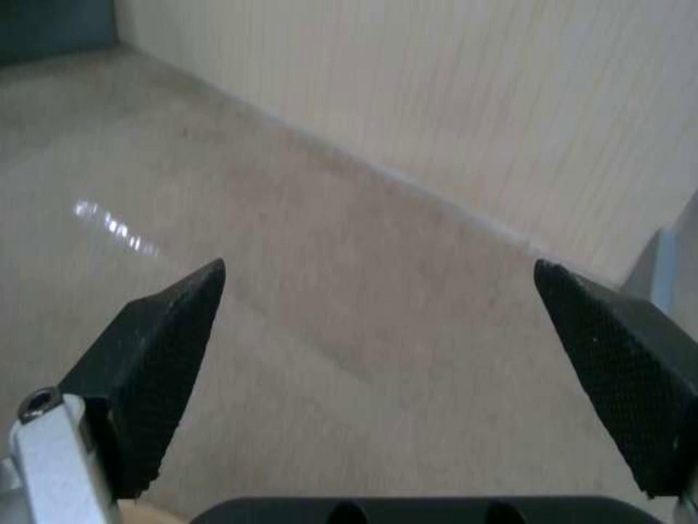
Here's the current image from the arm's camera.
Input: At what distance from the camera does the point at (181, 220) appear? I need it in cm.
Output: 45.5 cm.
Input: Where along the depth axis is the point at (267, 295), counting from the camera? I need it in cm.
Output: 40.5 cm.
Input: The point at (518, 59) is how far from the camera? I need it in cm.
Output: Depth: 56.7 cm.
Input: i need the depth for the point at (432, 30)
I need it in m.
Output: I'd say 0.603 m.
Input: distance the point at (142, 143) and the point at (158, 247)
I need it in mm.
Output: Just about 208 mm.
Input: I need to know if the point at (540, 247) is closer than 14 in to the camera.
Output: no
